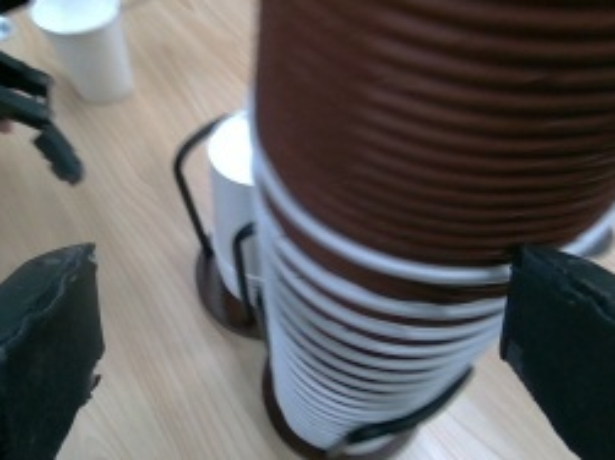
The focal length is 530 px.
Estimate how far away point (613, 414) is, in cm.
6.9
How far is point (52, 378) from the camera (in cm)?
7.6
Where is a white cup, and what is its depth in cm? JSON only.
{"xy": [74, 6], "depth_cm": 46.7}
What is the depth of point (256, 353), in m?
0.380
